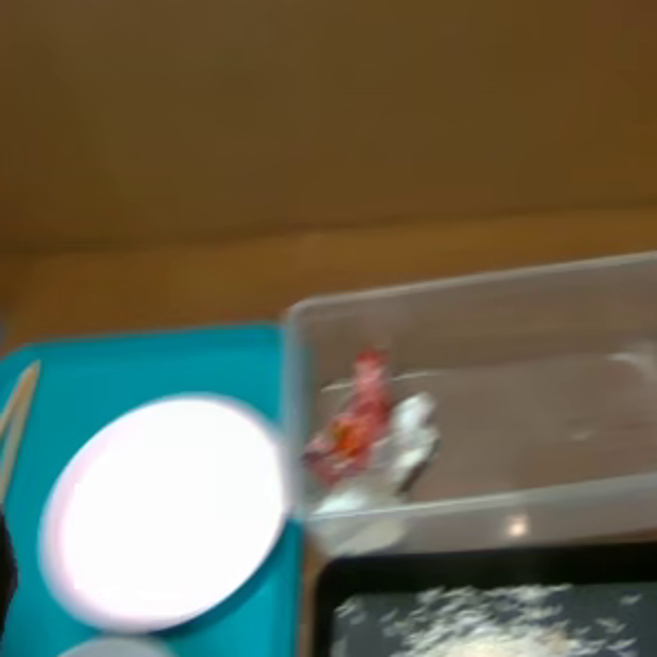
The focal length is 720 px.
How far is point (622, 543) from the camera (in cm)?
45.3
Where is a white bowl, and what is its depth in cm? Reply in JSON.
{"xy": [168, 499], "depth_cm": 55.2}
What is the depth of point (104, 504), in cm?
55.6
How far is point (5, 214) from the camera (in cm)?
75.5
